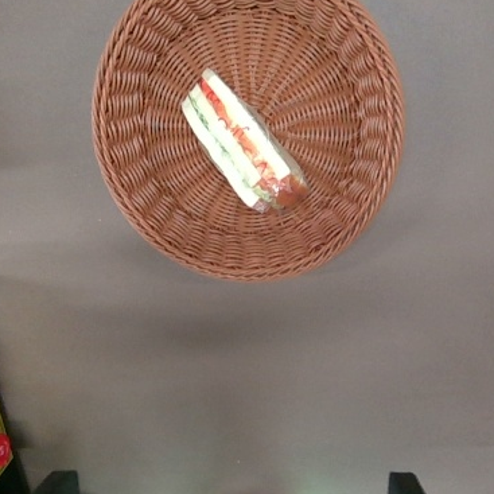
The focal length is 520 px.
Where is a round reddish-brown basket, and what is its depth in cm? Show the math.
Pixel: (298, 49)
Edge pixels: (93, 131), (403, 131)
Apparent size = 403 - 93 = 310 px
Actual size: about 29.1 cm
Distance = focal length * actual size / apparent size = 520 * 29.1 / 310 = 48.8 cm
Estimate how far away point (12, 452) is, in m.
0.700
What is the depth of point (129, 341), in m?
0.636
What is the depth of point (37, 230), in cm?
58.4
